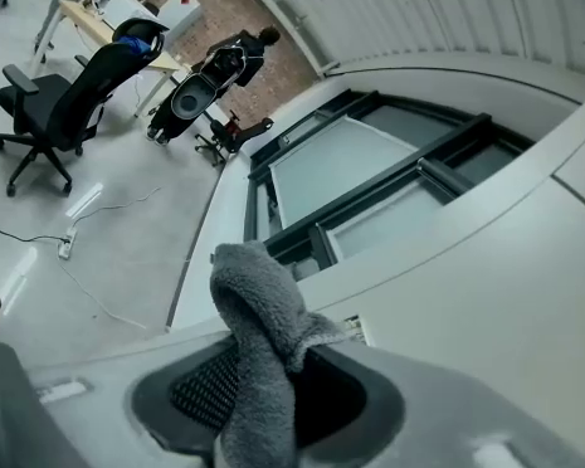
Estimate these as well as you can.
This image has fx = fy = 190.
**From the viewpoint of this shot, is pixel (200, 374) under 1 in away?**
No.

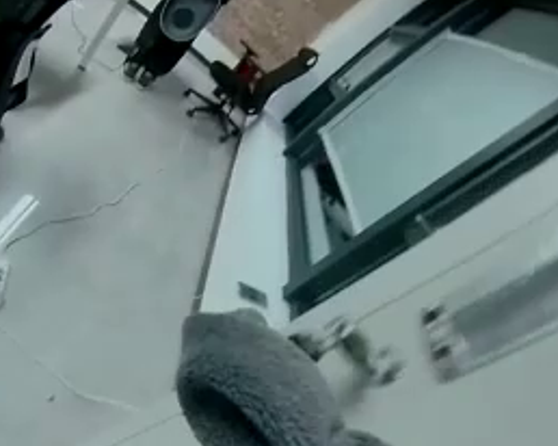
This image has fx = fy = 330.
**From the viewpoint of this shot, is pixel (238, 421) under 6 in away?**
Yes.

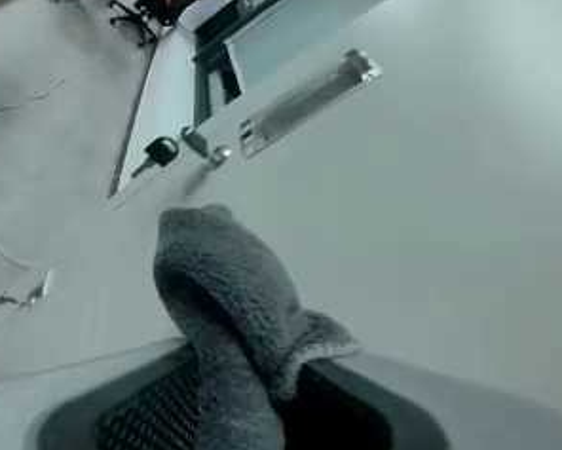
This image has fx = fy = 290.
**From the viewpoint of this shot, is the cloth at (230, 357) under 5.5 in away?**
Yes.

